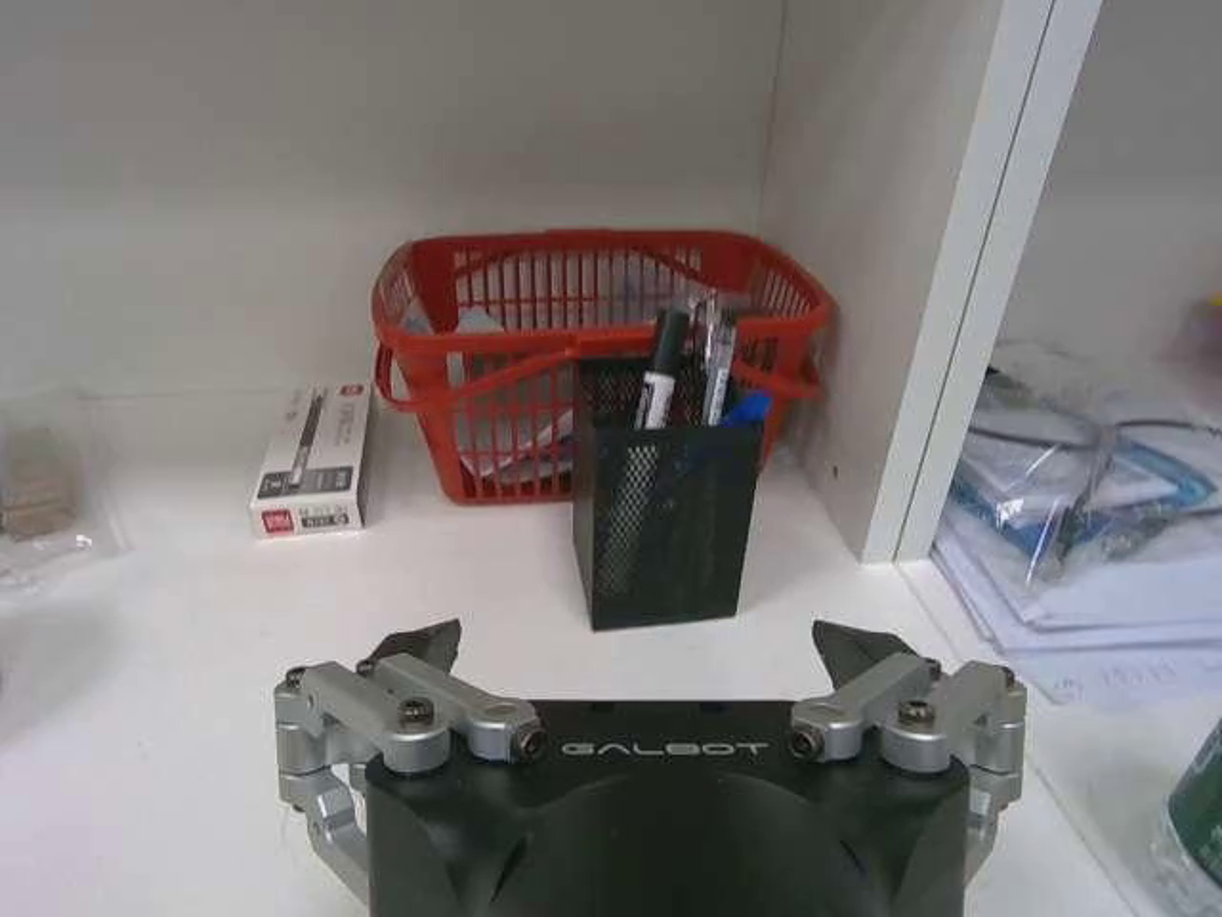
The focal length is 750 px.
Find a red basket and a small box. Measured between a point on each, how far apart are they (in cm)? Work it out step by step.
Red basket: pixel (594, 335), depth ~ 36.1 cm
Small box: pixel (310, 461), depth ~ 42.6 cm
Gap in the image plane ~ 17.3 cm
Depth gap = 42.6 - 36.1 = 6.5 cm
Total distance = sqrt(gap in the image plane**2 + depth gap**2) = sqrt(17.3**2 + 6.5**2) = 18.5 cm
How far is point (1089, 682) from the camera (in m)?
0.323
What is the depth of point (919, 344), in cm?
33.5
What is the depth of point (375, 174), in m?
0.493
